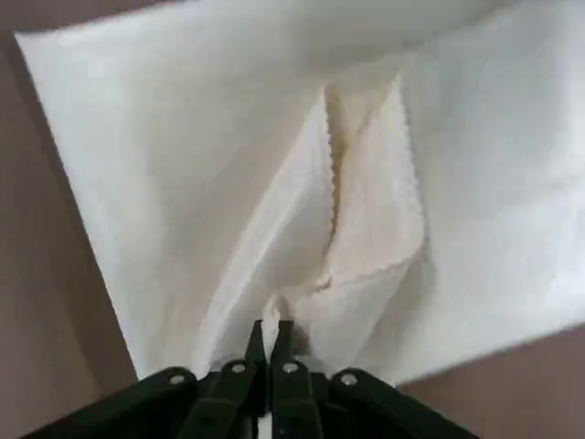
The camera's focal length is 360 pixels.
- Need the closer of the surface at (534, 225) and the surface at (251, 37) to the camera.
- the surface at (251, 37)
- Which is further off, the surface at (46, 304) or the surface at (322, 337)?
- the surface at (46, 304)
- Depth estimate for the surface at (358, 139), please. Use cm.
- approximately 20.8 cm
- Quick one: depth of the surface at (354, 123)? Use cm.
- approximately 20.9 cm
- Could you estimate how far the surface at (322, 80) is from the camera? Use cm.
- approximately 20.9 cm
